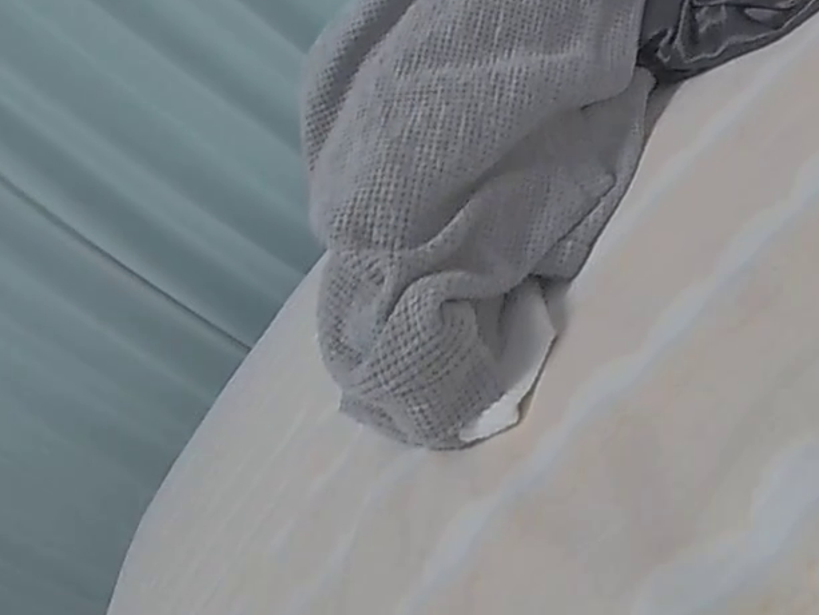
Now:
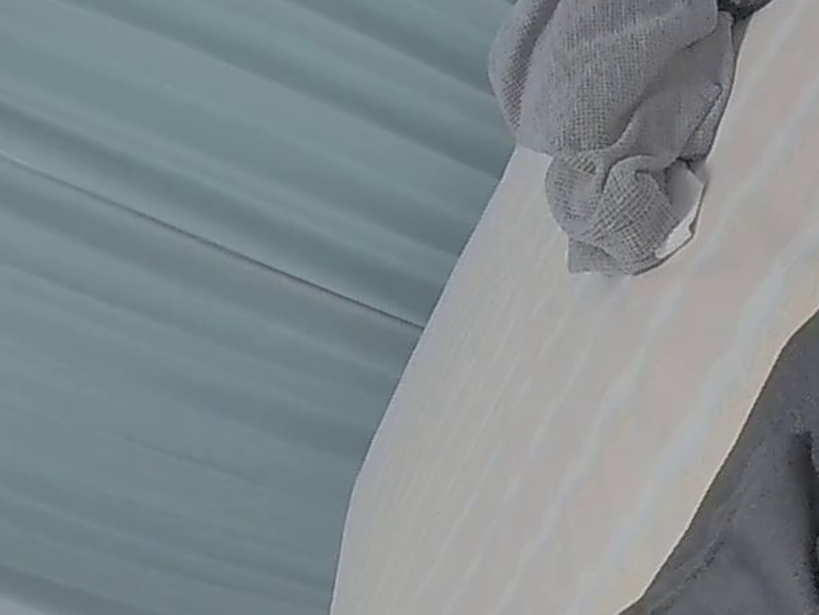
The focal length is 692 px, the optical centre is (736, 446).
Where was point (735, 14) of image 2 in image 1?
[659, 75]
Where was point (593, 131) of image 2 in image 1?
[397, 217]
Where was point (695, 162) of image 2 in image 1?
[553, 288]
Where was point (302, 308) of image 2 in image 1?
[129, 303]
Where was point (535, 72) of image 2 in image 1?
[352, 103]
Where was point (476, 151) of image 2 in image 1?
hidden
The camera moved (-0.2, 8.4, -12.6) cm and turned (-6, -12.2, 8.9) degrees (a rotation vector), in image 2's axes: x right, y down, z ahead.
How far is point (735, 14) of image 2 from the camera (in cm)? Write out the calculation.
Same point in image 1: (659, 75)
Lens distortion: too large to triangulate
Depth ≈ 40.1 cm
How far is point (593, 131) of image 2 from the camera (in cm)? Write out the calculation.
Same point in image 1: (397, 217)
Lens distortion: too large to triangulate
Depth ≈ 34.1 cm
